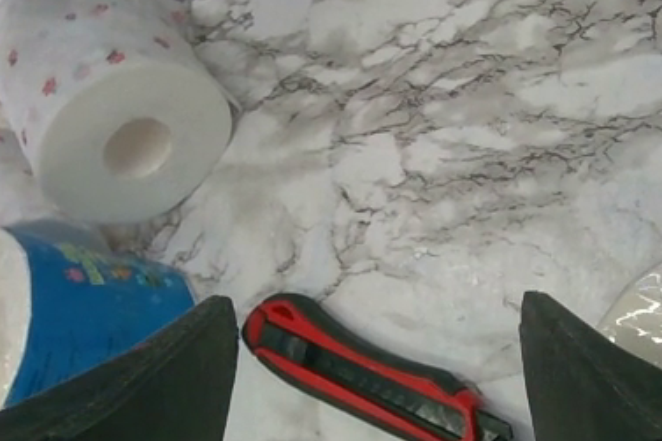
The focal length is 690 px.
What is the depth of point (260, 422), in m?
0.36
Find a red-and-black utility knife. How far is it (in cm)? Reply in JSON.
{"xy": [417, 401], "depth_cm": 29.5}
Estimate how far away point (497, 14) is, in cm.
32.7
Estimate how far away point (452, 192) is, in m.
0.32
